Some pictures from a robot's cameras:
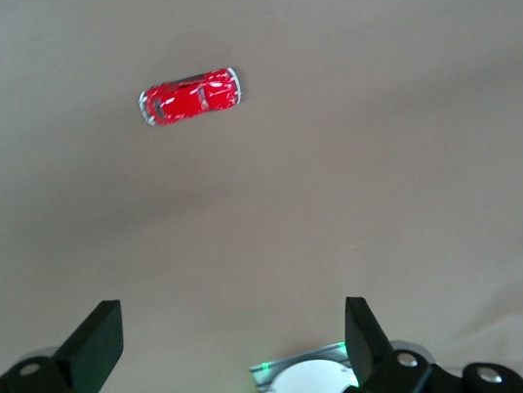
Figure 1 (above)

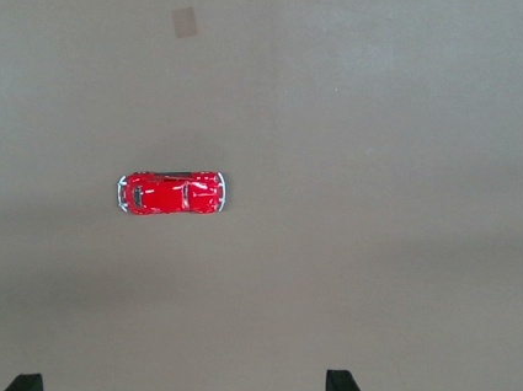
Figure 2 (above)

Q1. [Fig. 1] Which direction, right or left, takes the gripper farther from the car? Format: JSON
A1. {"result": "right"}

